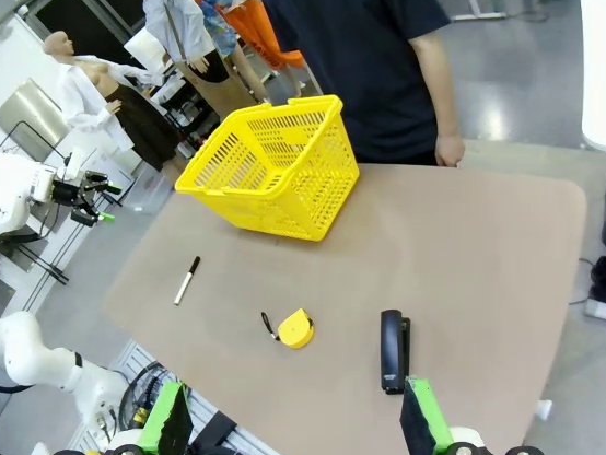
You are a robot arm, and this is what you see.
To bring the yellow tape measure seen at x=295, y=331 into the middle of the view after focusing on the black stapler seen at x=395, y=327, should I tell the operator to pan right or left?

left

Would the test x > width / 2 evaluate to true for the black stapler seen at x=395, y=327?

yes

Held up at the same distance, which would hide a smaller area of the wall behind it, the yellow basket seen at x=295, y=168 or the black stapler seen at x=395, y=327?

the black stapler

